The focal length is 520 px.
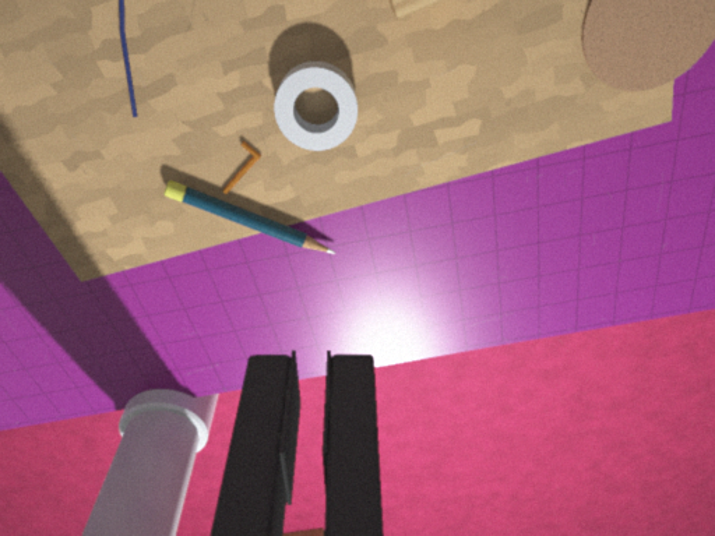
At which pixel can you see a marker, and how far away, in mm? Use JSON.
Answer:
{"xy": [242, 217], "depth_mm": 412}

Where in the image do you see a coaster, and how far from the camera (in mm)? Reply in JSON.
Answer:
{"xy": [645, 39], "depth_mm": 356}

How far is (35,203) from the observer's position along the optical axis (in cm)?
41.2

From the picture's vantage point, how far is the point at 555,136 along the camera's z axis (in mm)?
396

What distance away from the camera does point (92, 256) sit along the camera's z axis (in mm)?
441

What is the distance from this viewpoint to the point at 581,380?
68.77 inches

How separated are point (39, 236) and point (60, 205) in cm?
3.8

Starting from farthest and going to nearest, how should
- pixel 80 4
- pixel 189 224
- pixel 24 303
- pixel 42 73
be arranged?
pixel 24 303 > pixel 189 224 > pixel 42 73 > pixel 80 4

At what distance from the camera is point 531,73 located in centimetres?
36.9

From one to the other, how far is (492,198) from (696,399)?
6.028 feet

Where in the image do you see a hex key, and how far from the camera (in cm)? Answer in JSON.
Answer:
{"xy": [245, 168], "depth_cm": 39.7}

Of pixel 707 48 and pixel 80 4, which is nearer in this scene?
pixel 80 4

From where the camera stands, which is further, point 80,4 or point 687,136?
point 687,136

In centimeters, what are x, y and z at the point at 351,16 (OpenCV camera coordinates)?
(-0.4, -16.7, 34.5)

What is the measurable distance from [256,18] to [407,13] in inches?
4.16

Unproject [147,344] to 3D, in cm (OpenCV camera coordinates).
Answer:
(-20.1, 7.3, 49.8)

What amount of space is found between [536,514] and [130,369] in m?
2.153

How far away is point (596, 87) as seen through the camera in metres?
0.376

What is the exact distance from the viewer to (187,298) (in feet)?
1.539

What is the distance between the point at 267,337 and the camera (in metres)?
0.498
